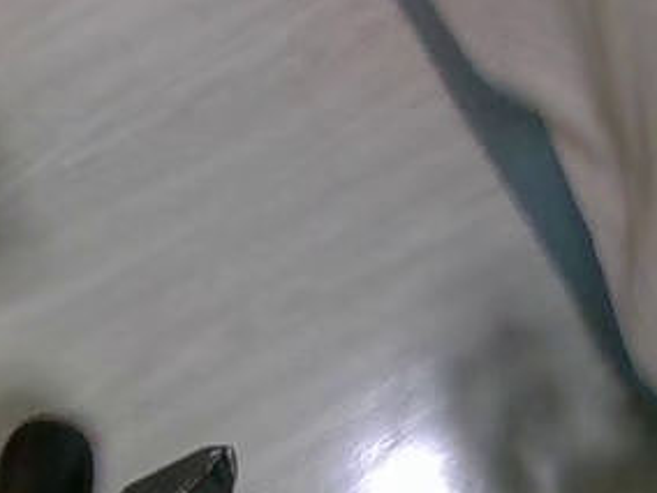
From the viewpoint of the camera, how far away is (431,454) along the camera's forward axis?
2.179ft

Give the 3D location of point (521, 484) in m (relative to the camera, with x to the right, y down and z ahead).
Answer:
(0.138, 0.170, 0.646)

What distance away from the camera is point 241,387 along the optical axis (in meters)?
0.700

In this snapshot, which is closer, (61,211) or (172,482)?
(172,482)

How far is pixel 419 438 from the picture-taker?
671 mm

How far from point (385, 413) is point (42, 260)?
0.293m

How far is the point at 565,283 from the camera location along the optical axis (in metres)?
0.684

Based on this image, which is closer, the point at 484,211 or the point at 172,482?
the point at 172,482

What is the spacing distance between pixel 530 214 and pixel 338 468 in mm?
238

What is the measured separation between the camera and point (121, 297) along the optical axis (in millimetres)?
736

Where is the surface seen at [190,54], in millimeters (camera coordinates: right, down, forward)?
(-107, -150, 786)

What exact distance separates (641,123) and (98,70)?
56.0 centimetres

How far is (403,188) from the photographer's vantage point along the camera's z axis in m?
0.727

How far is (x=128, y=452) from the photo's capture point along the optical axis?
701mm

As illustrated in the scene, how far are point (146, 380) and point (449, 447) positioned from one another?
0.232m

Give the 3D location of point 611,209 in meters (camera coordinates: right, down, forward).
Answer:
(0.116, -0.015, 0.375)

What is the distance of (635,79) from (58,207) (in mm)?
546

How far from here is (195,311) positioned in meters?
0.722

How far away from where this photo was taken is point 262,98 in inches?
30.14

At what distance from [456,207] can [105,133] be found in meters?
0.285

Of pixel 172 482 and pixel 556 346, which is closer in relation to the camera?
pixel 172 482
